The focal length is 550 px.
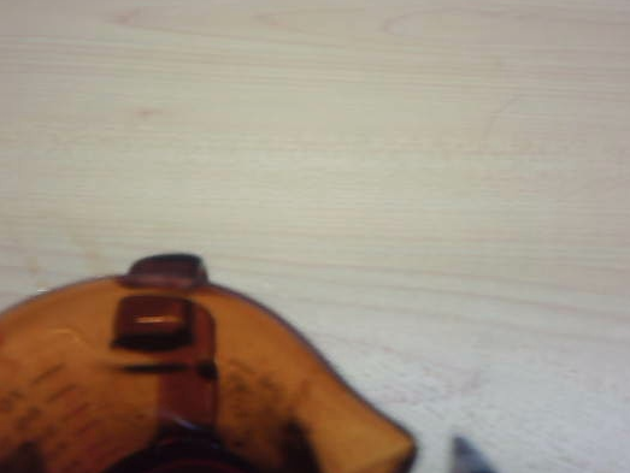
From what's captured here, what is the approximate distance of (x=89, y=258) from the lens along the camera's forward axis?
0.161 metres

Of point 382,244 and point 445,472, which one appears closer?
point 445,472

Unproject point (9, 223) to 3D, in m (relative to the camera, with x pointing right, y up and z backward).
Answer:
(-0.096, 0.004, -0.170)

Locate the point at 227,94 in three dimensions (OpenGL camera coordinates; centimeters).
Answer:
(-3.6, 5.8, -22.1)

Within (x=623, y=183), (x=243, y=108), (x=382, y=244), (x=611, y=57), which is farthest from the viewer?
(x=611, y=57)

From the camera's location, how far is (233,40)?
0.821ft

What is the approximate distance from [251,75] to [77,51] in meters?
0.081

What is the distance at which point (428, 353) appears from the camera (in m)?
0.142

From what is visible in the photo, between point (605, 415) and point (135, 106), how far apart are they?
18.6 cm

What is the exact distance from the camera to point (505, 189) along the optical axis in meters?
0.185

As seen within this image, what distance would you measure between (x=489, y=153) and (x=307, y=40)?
0.104m

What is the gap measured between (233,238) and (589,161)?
0.127 meters

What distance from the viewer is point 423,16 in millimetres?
268

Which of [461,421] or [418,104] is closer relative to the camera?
[461,421]

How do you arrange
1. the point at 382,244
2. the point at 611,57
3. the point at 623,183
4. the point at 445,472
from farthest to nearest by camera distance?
the point at 611,57, the point at 623,183, the point at 382,244, the point at 445,472

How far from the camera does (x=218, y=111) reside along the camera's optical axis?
21.2cm

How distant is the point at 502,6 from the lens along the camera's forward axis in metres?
0.276

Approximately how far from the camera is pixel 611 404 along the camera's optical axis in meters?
0.134

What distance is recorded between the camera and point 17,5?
0.271 metres

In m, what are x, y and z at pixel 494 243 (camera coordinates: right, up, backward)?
(0.054, -0.002, -0.168)

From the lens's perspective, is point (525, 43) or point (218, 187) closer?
point (218, 187)

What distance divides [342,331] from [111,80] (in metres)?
0.152
